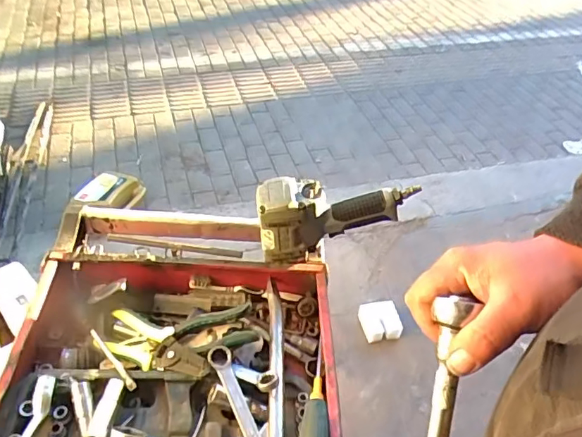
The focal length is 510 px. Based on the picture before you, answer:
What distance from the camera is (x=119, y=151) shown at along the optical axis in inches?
90.57

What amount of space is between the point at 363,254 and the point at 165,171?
3.154 feet

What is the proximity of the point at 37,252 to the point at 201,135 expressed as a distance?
910 mm

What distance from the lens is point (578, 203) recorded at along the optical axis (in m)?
0.39

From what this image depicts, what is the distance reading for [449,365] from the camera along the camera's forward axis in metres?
0.37

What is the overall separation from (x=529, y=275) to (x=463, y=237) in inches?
67.92

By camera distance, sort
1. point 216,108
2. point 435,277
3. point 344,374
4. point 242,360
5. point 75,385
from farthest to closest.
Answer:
point 216,108 → point 344,374 → point 242,360 → point 75,385 → point 435,277

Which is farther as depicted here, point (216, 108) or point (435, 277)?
point (216, 108)

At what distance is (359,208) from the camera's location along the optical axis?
0.70m

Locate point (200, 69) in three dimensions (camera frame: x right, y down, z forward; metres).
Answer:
(-0.497, -0.819, 2.805)

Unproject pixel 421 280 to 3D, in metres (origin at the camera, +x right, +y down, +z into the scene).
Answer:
(0.103, 0.049, 0.403)

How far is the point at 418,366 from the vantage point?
4.971ft

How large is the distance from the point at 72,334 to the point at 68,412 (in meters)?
0.15

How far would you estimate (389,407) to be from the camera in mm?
1427

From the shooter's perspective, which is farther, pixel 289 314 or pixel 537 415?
pixel 289 314

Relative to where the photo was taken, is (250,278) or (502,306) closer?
(502,306)

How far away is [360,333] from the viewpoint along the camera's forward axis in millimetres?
1566

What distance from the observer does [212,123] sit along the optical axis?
96.58 inches

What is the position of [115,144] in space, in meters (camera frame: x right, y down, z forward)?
(-0.799, -0.336, 2.331)

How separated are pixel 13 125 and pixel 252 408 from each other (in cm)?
214.6

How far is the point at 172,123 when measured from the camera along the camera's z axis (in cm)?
241.6

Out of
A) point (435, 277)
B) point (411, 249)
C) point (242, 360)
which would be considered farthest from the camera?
point (411, 249)

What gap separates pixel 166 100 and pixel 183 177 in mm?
560
